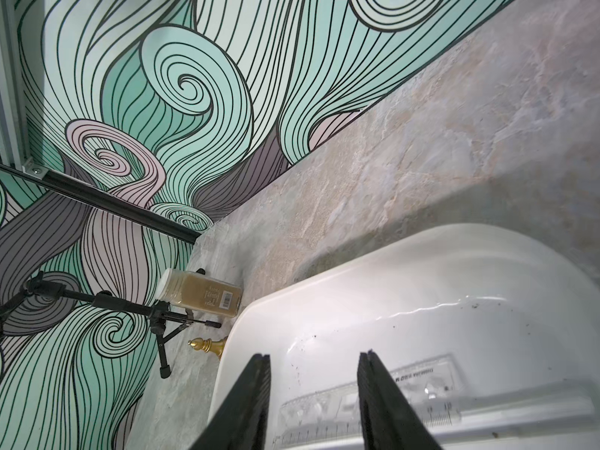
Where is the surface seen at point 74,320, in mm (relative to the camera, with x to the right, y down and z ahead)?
(-485, 192, 565)

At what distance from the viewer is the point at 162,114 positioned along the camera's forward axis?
1.375 ft

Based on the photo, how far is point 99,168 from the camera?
0.561m

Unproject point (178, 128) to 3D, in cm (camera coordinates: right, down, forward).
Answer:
(-20.7, -15.5, 43.8)

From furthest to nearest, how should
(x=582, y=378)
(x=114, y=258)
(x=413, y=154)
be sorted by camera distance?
1. (x=114, y=258)
2. (x=413, y=154)
3. (x=582, y=378)

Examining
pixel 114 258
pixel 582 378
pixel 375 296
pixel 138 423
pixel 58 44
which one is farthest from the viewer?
pixel 114 258

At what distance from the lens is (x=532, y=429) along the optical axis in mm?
111

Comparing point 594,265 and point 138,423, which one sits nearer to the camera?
point 594,265

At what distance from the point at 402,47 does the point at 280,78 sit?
155 millimetres

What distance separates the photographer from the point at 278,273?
0.316 metres

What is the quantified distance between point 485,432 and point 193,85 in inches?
17.72

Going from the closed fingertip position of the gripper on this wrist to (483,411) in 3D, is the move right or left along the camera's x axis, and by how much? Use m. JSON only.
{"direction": "right", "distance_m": 0.089}

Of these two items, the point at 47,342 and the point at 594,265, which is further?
the point at 47,342

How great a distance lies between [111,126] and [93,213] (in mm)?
278

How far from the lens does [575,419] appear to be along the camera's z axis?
0.104 m

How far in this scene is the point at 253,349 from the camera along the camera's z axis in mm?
236

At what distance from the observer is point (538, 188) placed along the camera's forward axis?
14.4cm

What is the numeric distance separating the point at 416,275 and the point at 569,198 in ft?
0.292

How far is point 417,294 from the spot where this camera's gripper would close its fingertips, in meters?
0.101

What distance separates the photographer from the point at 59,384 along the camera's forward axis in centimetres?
52.5

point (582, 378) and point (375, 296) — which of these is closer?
point (582, 378)

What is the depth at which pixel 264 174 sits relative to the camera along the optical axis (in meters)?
0.495

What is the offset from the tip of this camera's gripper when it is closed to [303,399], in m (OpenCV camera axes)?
(0.000, 0.089, 0.121)

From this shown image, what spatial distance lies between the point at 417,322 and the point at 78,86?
1.776 feet

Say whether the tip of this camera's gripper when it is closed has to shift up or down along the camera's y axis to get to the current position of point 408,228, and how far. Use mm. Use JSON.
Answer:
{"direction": "up", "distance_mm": 47}

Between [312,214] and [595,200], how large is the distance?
230mm

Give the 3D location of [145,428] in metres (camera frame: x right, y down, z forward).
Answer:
(-0.282, 0.347, 0.477)
